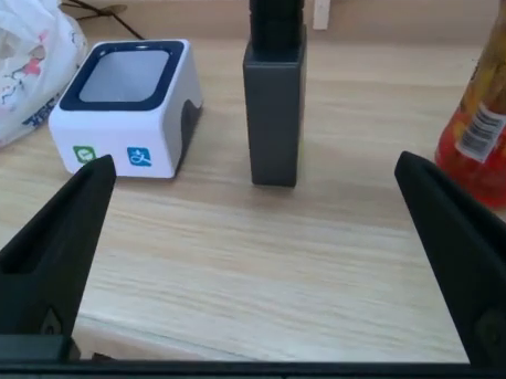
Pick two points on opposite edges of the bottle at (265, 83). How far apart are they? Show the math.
True size ≈ 3.5 cm
Edge pixels: (244, 83), (304, 83)
Apparent size = 304 - 244 = 60 px
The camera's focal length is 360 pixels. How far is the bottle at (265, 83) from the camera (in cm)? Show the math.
Distance from the camera = focal length × true size / apparent size = 360 × 3.5 / 60 = 21.0 cm
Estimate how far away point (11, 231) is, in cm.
27.5
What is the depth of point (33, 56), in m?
0.48
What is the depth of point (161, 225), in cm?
26.2
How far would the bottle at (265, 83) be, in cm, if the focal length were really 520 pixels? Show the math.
Distance from the camera = focal length × true size / apparent size = 520 × 3.5 / 60 = 30.3 cm
